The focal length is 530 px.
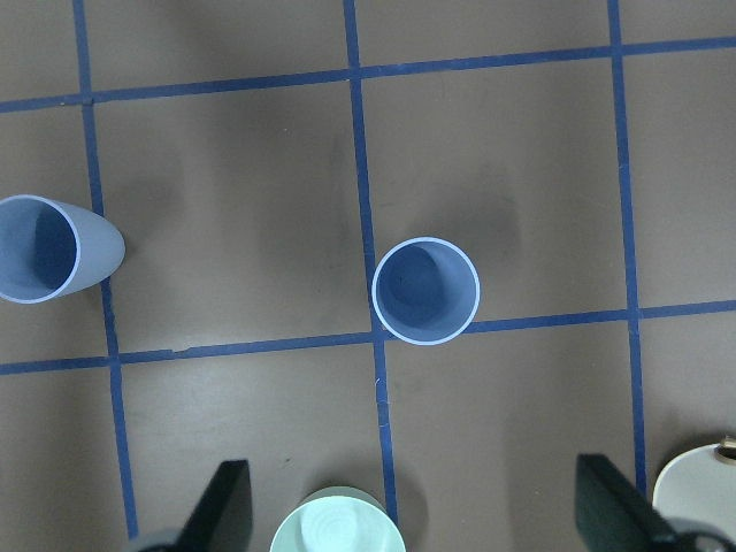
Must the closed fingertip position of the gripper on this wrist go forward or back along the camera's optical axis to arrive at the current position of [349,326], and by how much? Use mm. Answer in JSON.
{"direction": "forward", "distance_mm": 332}

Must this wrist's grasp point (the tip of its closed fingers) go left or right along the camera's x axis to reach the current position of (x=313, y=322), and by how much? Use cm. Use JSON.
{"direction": "left", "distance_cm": 6.4}

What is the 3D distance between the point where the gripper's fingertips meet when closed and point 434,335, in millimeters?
250

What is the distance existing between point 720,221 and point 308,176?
377 mm

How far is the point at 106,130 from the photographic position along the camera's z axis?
481mm

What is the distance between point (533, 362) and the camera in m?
0.49

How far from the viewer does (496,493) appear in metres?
0.50

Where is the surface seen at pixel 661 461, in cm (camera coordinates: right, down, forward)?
(27.4, 17.5, 50.1)

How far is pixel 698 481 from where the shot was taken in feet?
1.62

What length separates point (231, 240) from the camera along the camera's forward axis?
48.7 cm

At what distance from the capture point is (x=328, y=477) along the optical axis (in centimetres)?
50.2

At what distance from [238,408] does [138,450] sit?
4.03 inches

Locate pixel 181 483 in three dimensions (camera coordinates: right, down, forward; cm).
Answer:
(-17.8, 19.5, 50.2)

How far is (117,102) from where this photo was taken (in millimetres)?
479

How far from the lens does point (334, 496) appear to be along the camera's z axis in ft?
1.55

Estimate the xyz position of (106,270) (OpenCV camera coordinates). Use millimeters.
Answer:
(-226, -4, 457)

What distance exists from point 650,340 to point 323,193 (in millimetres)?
329

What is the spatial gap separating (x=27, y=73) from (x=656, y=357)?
628 mm

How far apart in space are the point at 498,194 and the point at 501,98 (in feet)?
0.28

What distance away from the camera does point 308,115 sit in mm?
479

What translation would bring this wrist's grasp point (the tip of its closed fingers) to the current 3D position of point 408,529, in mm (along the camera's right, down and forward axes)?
(24, 182, 345)

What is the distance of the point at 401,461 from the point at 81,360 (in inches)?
12.30
